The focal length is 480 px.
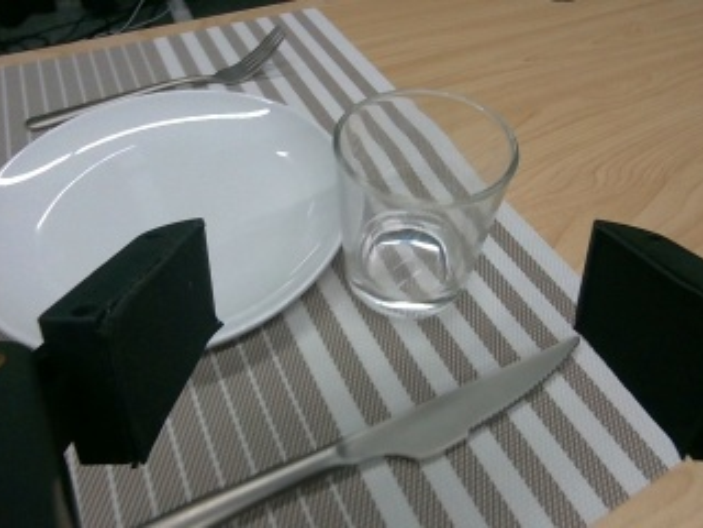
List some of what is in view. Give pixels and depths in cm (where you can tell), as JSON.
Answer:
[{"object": "plate", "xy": [143, 199], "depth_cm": 28.1}, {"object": "knife", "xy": [420, 430], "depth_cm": 19.6}, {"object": "glass", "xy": [427, 203]}]

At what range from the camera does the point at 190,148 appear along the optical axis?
309 millimetres

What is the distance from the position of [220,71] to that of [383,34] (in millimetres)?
148

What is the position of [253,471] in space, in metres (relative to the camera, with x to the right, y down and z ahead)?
(-0.039, 0.083, 0.191)

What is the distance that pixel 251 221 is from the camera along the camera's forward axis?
0.891ft

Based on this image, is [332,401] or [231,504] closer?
[231,504]

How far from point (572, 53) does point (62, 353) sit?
45.5cm

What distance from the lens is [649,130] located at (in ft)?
1.11

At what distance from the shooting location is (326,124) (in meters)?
0.34

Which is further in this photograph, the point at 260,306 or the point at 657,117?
the point at 657,117

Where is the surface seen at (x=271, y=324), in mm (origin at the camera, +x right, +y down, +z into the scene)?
(-39, 29, 234)

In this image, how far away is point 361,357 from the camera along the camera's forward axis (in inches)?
8.76

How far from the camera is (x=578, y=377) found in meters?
0.22

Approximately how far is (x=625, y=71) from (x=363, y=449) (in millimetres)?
380

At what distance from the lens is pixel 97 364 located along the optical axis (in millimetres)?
67

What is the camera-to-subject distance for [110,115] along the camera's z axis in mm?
309

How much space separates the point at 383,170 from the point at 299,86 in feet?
0.55
